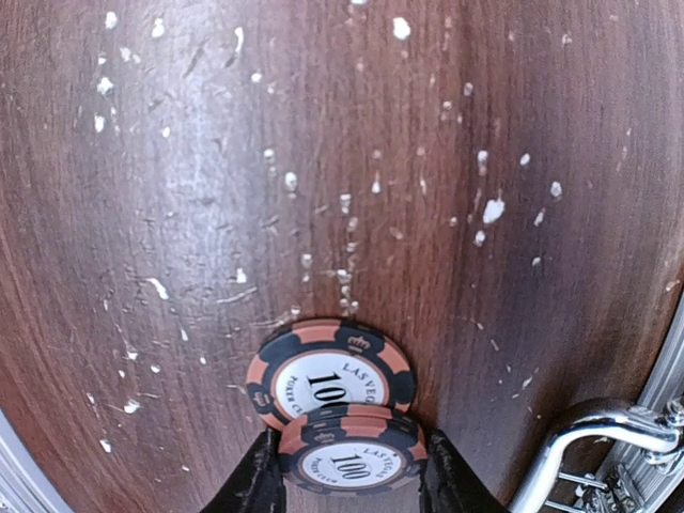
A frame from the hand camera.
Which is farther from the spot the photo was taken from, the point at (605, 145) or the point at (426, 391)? The point at (426, 391).
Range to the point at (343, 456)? 7.7 cm.
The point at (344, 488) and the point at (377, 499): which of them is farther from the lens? The point at (377, 499).
